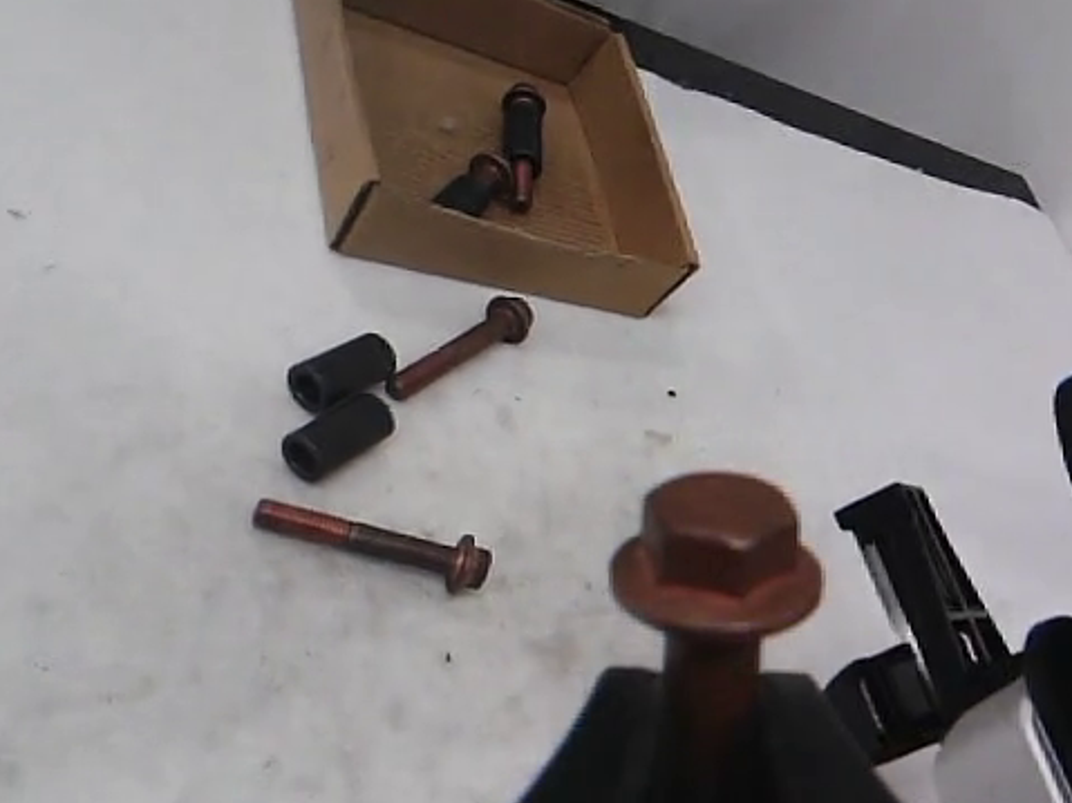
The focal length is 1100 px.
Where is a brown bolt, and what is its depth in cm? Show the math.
Pixel: (462, 562)
Opposite edges: (255, 527), (488, 570)
Apparent span = √((488 - 255)² + (570 - 527)²) = 237 px
Physical span ≈ 7.3 cm
Depth = focal length · physical span / apparent span = 1100 · 7.3 / 237 = 33.9 cm
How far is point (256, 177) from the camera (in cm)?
42.0
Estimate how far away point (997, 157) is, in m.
0.948
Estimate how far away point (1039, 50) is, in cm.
91.3
